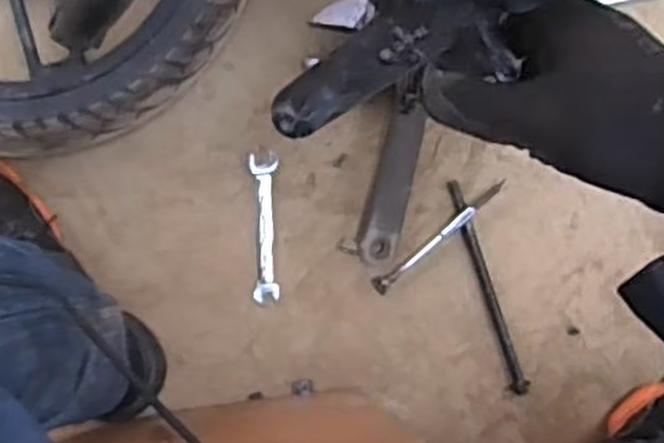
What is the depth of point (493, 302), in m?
0.694
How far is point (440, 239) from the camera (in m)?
0.694
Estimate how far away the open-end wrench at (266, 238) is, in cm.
70.1
